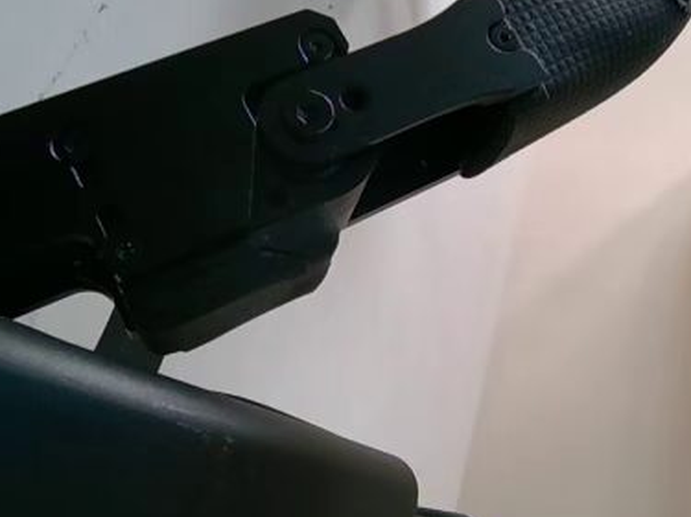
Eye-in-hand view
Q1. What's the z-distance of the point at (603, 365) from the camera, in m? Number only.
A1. 0.868

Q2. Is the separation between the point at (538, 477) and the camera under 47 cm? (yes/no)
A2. no

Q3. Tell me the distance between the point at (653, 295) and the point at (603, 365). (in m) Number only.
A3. 0.106

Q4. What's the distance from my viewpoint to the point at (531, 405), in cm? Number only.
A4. 87.2

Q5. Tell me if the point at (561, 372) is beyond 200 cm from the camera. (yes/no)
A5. no

